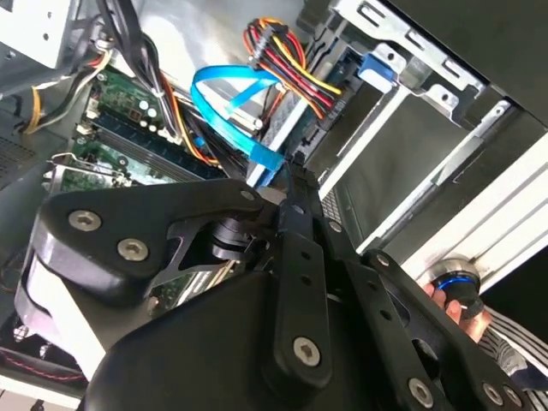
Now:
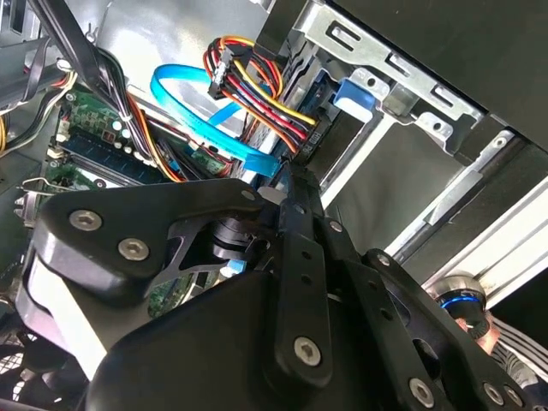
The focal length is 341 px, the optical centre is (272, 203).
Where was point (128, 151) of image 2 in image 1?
[153, 129]
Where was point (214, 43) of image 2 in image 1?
[254, 22]
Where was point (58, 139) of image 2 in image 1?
[89, 115]
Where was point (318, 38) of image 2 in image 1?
[349, 15]
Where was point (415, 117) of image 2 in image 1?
[425, 90]
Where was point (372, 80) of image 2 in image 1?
[392, 55]
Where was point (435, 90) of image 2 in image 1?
[445, 63]
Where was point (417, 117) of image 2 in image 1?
[427, 90]
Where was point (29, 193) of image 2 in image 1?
[57, 167]
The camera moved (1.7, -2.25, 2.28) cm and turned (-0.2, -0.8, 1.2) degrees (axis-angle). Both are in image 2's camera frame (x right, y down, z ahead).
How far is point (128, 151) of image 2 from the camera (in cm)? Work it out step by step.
In image 1: (153, 129)
Lens distortion: small
With the camera's turn undone = (153, 129) rotated by (0.2, 0.8, -1.2) degrees = (157, 131)
Parallax in x = 157 - 128 = 29 px
Pixels from centre = 157 - 272 = -115 px
Depth = (focal length * move right - pixels from centre * move ahead) / parallax = (341 * 1.7 - (-115) * 2.28) / 29 = (579.7 - (-262.2)) / 29 = 841.9 / 29 = 29.0 cm
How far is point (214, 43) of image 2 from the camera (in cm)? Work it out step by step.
In image 1: (254, 22)
Lens distortion: small
With the camera's turn undone = (254, 22) rotated by (0.2, 0.8, -1.2) degrees = (255, 21)
Parallax in x = 255 - 214 = 41 px
Pixels from centre = 255 - 272 = -17 px
Depth = (focal length * move right - pixels from centre * move ahead) / parallax = (341 * 1.7 - (-17) * 2.28) / 41 = (579.7 - (-38.76)) / 41 = 618.46 / 41 = 15.1 cm
